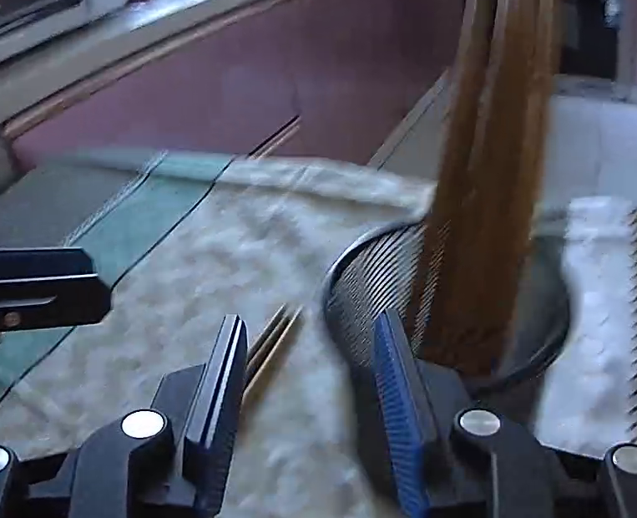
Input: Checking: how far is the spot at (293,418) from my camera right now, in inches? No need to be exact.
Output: 10
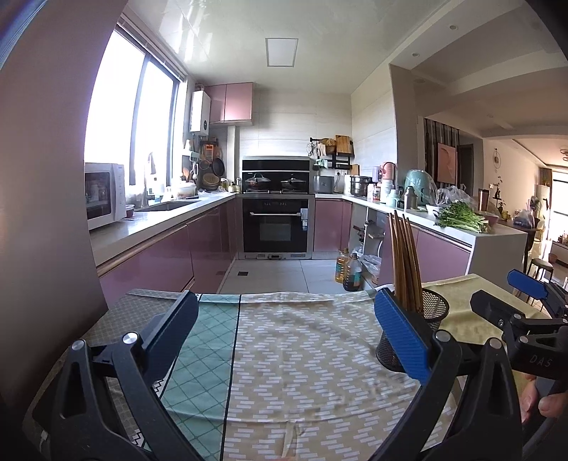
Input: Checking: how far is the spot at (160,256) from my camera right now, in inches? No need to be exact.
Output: 30
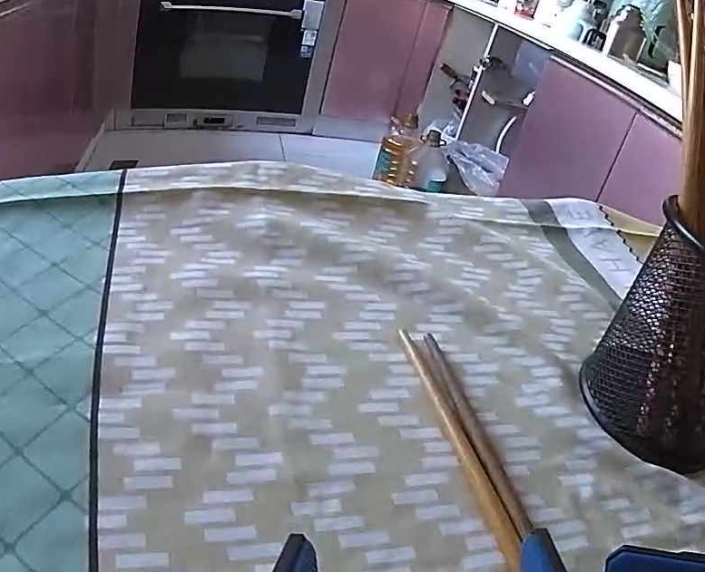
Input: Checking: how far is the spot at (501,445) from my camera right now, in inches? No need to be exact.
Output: 8
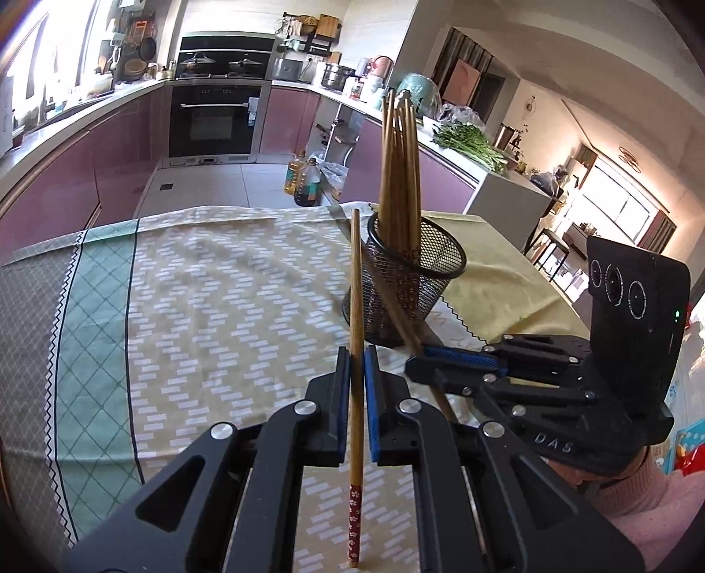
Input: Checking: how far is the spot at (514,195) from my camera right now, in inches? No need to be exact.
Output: 33
